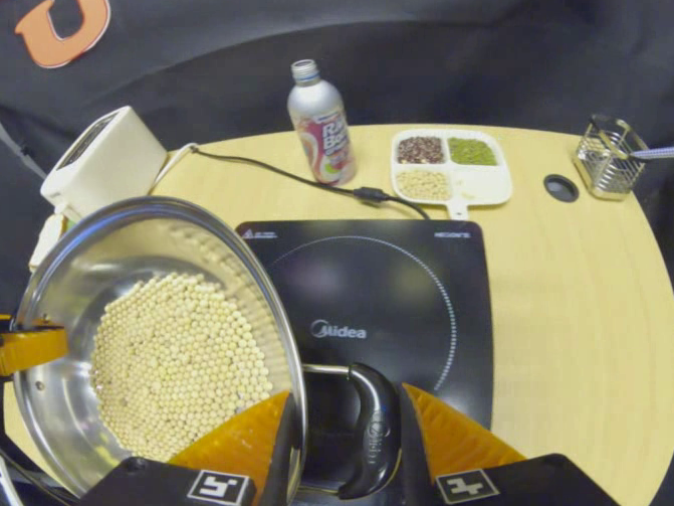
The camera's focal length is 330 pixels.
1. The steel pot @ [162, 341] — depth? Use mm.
215 mm
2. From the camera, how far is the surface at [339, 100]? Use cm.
33.8 cm
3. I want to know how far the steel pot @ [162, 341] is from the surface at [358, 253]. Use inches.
7.9 in
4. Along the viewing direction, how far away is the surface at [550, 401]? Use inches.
8.9 in
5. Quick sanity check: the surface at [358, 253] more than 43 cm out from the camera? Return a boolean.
false
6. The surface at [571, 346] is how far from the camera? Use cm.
25.1 cm
